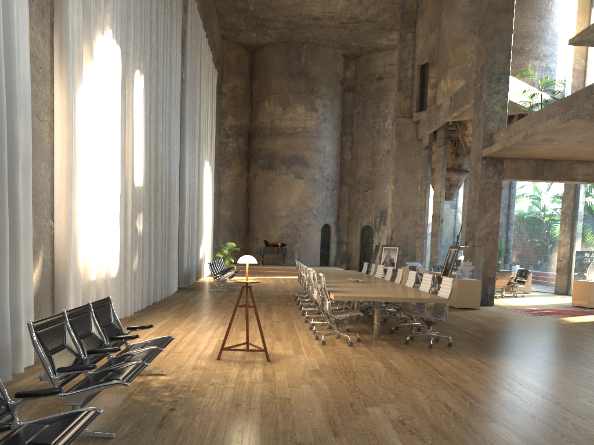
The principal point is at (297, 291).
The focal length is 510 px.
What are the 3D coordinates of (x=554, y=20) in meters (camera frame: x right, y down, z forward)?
(7.93, -8.34, 15.68)

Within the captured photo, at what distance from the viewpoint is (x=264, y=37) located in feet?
82.3

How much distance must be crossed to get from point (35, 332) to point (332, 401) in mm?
2551

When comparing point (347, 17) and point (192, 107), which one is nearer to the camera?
point (192, 107)

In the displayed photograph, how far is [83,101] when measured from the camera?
662 centimetres

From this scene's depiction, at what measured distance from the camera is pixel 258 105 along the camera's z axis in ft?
87.4

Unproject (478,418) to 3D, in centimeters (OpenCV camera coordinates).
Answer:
(156, 109, 439)

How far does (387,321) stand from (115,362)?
649cm

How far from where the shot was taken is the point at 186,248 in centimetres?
1508

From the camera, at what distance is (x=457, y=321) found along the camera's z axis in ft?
34.0

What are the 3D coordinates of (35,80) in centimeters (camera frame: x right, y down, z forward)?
(-286, -231, 556)

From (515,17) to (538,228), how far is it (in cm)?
2323

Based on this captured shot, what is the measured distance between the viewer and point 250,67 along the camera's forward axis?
89.1 ft

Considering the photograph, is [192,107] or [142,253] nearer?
[142,253]

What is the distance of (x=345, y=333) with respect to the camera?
25.1 feet

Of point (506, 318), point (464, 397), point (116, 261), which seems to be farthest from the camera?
point (506, 318)

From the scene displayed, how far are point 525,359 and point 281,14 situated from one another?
68.3 ft

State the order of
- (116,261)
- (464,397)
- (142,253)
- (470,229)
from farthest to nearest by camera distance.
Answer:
(470,229) → (142,253) → (116,261) → (464,397)

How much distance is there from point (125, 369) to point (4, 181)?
2.11 meters

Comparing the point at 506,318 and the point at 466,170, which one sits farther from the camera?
the point at 466,170

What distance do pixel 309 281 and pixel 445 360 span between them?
12.8ft

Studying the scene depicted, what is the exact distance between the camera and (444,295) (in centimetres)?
765

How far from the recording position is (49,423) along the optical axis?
2.89 m
